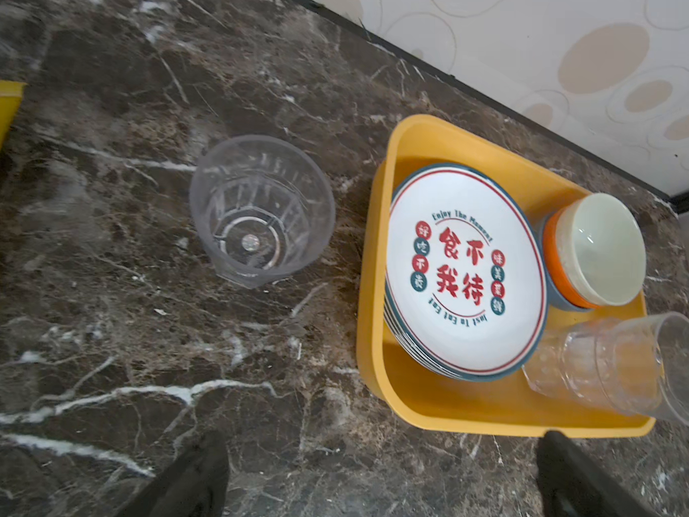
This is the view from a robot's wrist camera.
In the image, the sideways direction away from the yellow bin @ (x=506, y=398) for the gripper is left.
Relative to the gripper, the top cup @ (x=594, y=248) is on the right.
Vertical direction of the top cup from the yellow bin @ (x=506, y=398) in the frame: up
